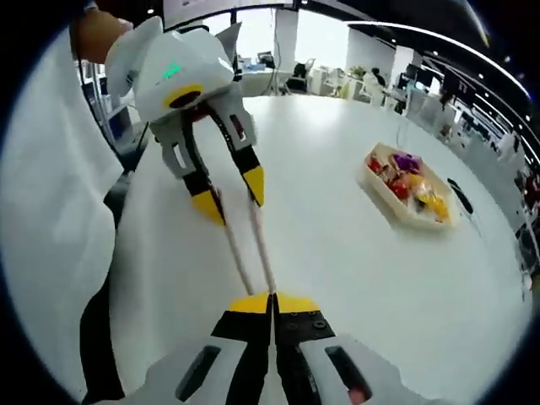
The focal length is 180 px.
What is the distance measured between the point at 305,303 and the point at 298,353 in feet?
0.127

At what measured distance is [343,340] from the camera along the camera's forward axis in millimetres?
52

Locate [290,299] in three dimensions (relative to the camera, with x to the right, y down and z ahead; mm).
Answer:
(10, 52, 94)

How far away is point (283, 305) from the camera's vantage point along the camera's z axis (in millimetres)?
86

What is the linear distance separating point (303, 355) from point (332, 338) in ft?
0.049

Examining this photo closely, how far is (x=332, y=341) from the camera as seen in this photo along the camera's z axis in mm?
53

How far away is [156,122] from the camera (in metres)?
0.131

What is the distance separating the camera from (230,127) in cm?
15.7

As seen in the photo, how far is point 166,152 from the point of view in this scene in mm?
151

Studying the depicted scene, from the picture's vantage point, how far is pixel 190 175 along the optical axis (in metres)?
0.168

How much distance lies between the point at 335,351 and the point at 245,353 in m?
0.033

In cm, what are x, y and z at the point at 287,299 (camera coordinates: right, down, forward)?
(0.8, 5.2, 9.4)

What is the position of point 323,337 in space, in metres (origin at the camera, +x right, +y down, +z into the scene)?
(0.021, 0.053, 0.058)

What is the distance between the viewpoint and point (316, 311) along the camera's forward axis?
0.079m

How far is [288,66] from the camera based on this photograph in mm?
1915
